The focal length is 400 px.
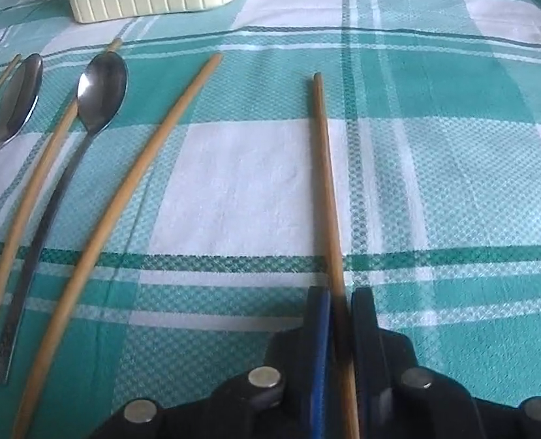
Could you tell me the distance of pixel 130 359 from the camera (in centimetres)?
12.4

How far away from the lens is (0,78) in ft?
0.848

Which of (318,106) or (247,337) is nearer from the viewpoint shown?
(247,337)

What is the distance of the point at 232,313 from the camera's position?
0.131 metres

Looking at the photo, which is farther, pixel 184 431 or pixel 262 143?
pixel 262 143

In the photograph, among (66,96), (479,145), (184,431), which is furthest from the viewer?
(66,96)

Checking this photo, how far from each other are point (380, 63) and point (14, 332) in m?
0.228

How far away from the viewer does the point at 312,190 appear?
0.160 metres

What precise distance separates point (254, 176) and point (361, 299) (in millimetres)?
76

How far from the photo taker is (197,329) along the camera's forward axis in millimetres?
129

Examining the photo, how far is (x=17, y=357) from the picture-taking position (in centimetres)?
12.5

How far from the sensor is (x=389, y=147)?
0.170m

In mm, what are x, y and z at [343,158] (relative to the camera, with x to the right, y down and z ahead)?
(31, -26, 168)

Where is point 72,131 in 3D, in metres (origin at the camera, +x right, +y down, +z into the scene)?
(-0.112, -0.046, 0.201)

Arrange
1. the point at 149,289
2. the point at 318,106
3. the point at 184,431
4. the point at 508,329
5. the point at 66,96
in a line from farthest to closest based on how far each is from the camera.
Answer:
the point at 66,96 > the point at 318,106 > the point at 149,289 > the point at 508,329 > the point at 184,431

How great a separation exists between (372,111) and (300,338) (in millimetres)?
130

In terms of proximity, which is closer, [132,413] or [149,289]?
[132,413]

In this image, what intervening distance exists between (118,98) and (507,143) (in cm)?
20.1

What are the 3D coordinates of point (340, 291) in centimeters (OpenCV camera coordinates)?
(2.3, 2.4, 13.0)

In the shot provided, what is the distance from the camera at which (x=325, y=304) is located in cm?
10.9

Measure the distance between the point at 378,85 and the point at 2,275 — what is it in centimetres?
20.6

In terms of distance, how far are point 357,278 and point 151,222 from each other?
0.084 metres

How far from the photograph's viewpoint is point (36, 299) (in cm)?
14.0
